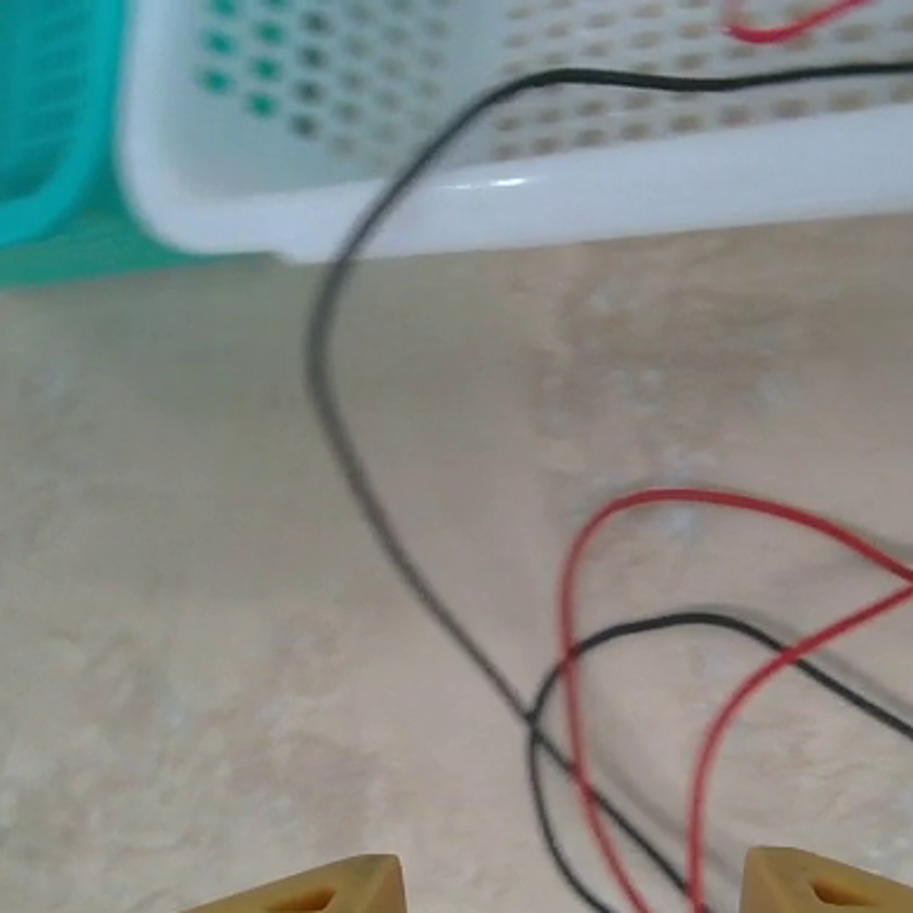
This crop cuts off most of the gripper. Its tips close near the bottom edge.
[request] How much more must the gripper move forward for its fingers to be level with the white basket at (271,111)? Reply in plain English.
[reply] Projected onto the approach axis, the distance from the fingertips to the white basket comes to 22.0 cm.
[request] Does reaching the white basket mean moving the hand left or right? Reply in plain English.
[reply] Compared with the jaws, the white basket is off to the left.
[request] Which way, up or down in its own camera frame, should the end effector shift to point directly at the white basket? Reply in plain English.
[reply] For the fingers to point right at the white basket, the wrist-cam view says move up.
